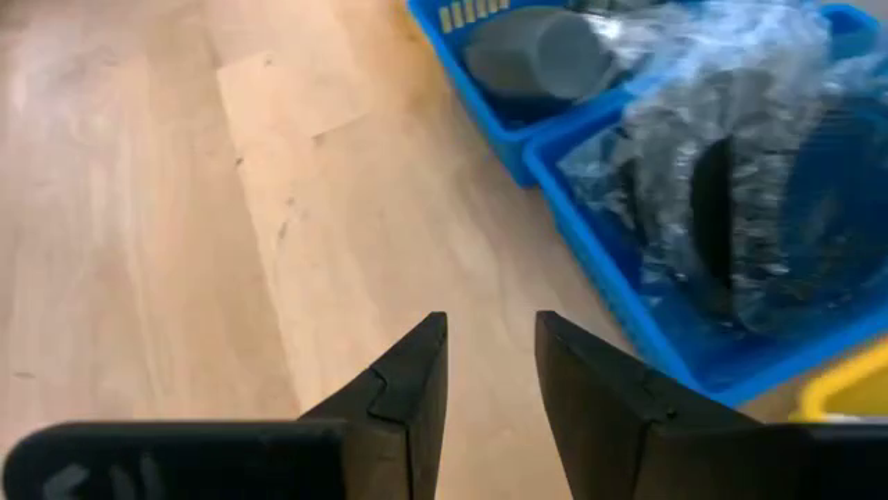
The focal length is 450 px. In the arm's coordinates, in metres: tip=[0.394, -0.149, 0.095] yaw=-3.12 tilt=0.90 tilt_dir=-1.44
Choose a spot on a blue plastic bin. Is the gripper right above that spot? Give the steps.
Blue plastic bin: pixel (751, 354)
Where the gripper would land: (502, 409)
Error right in the picture ≈ 0.086 m
Error up in the picture ≈ 0.007 m
Picture right, in the arm's axes = (cos(yaw), sin(yaw)) = (cos(-3.12), sin(-3.12)) = (-1.000, -0.022)
Picture up, in the arm's axes = (-sin(yaw), cos(yaw)) = (0.022, -1.000)
Move = error right × picture right + error up × picture up = 0.086 × (-1.000, -0.022) + 0.007 × (0.022, -1.000) = (-0.086, -0.009) m
Target = tip + move = (0.394, -0.149) + (-0.086, -0.009) = (0.308, -0.158) m
Length of the move = √((-0.086)² + (-0.009)²) = 0.086 m
Lined up (within 0.02 m)? 0.086 ≥ 0.02, so no
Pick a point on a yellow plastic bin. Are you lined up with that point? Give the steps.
Yellow plastic bin: pixel (842, 397)
Where the gripper would land: (502, 409)
Error right in the picture ≈ 0.099 m
Error up in the picture ≈ -0.010 m (as if seen from straight overhead; perspective puts the point's pixel above the landing spot)
Picture right, in the arm's axes = (cos(yaw), sin(yaw)) = (cos(-3.12), sin(-3.12)) = (-1.000, -0.022)
Picture up, in the arm's axes = (-sin(yaw), cos(yaw)) = (0.022, -1.000)
Move = error right × picture right + error up × picture up = 0.099 × (-1.000, -0.022) + (-0.010) × (0.022, -1.000) = (-0.099, 0.008) m
Target = tip + move = (0.394, -0.149) + (-0.099, 0.008) = (0.295, -0.141) m
Length of the move = √((-0.099)² + 0.008²) = 0.099 m
Lined up (within 0.02 m)? 0.099 ≥ 0.02, so no
